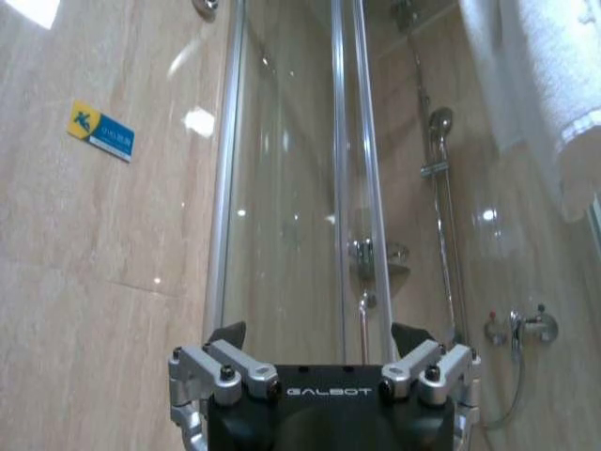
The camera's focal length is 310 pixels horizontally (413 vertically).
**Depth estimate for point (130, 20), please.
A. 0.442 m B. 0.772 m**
B.

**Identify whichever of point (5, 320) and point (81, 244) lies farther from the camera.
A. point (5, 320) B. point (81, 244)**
B.

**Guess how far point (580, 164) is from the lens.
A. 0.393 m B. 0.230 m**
A.

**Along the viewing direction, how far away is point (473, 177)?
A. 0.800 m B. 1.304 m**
B.

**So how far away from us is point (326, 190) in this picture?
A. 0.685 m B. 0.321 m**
A.

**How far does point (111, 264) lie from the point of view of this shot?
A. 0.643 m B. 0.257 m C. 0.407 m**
A.

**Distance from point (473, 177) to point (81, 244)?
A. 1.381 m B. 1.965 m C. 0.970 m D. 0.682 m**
A.

